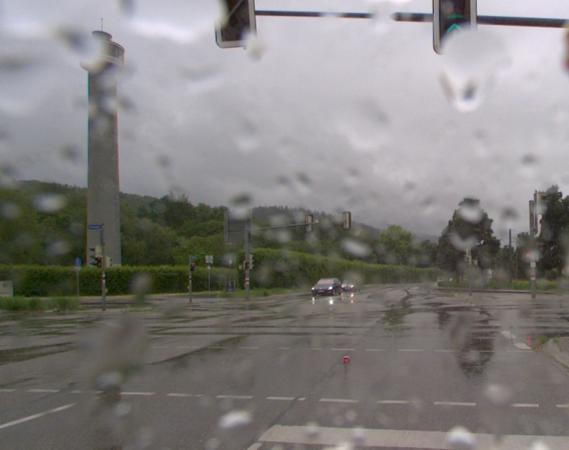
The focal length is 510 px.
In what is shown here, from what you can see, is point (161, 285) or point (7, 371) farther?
point (161, 285)

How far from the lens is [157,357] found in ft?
33.3

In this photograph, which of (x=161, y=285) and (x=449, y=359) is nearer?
(x=449, y=359)

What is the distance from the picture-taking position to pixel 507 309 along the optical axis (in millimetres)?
19091

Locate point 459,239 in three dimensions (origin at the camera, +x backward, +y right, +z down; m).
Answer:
(-50.82, 18.38, 1.38)

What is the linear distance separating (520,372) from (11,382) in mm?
7635

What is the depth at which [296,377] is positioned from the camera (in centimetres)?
760

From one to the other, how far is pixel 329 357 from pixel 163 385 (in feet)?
9.62

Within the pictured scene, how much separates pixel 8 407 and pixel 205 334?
747 centimetres

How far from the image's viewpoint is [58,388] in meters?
7.97

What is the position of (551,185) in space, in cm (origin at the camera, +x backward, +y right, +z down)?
(-4056, 2324, -364)

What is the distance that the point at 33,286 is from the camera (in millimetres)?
49805

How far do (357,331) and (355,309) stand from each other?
8.90 meters

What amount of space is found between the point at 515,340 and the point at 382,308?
11919mm

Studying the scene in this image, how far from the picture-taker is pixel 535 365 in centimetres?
713

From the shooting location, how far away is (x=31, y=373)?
31.2 ft

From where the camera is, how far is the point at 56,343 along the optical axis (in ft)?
47.2

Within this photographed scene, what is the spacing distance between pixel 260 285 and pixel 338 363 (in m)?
42.7

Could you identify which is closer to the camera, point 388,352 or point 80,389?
point 80,389

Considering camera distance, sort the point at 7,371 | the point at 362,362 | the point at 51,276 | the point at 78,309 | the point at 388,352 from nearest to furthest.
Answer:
the point at 362,362 → the point at 388,352 → the point at 7,371 → the point at 78,309 → the point at 51,276

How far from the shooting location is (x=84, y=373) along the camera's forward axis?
8.90 meters

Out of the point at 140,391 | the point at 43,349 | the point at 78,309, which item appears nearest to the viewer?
the point at 140,391

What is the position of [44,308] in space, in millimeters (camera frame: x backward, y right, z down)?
(-29579, -11506, 4322)
